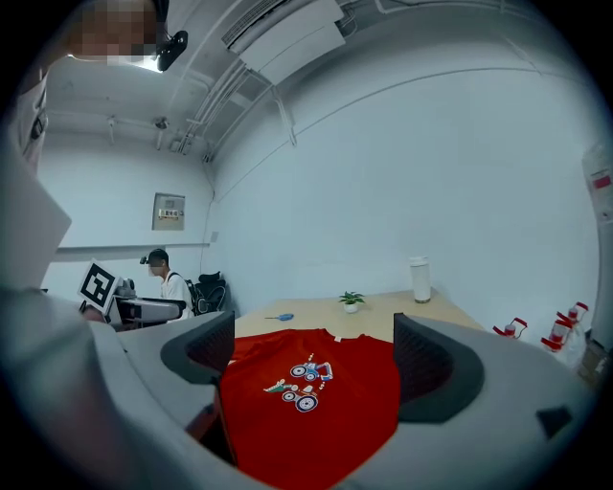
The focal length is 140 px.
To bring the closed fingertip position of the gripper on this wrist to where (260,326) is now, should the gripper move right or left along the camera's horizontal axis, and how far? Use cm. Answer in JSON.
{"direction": "left", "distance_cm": 20.4}

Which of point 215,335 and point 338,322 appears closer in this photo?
point 215,335

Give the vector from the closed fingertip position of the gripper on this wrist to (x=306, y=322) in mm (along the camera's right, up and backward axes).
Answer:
(4, -278, -472)

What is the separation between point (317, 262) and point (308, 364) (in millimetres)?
761

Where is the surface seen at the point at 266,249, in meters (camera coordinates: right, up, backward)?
(-0.393, -0.043, -1.362)

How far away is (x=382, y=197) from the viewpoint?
782mm

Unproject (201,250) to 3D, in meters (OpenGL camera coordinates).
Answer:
(-1.603, -0.082, -1.909)

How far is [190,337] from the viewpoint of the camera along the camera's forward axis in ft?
0.176

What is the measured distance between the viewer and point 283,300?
964 millimetres

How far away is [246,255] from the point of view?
156.5cm

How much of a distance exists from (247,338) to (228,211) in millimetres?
1802

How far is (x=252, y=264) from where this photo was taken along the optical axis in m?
1.508

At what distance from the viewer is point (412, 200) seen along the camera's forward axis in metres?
0.686

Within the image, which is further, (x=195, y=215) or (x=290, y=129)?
(x=195, y=215)

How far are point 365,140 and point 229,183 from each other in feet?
5.956

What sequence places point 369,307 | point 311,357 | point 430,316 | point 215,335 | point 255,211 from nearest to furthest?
point 215,335 < point 311,357 < point 430,316 < point 369,307 < point 255,211

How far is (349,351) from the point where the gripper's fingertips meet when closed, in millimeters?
336

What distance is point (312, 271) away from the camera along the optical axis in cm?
106.9

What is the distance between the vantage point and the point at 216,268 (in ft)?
6.602

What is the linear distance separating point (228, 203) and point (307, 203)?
4.426 ft

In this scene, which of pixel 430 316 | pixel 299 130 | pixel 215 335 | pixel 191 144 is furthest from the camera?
pixel 191 144

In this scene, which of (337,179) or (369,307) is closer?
(369,307)

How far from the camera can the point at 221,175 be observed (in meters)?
1.977

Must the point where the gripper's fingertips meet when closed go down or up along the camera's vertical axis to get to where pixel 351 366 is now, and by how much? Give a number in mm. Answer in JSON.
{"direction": "down", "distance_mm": 228}

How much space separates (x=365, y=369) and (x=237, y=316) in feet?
6.645

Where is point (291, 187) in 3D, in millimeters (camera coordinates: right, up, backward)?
(-136, 490, -1175)

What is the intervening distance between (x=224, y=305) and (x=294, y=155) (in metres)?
2.184
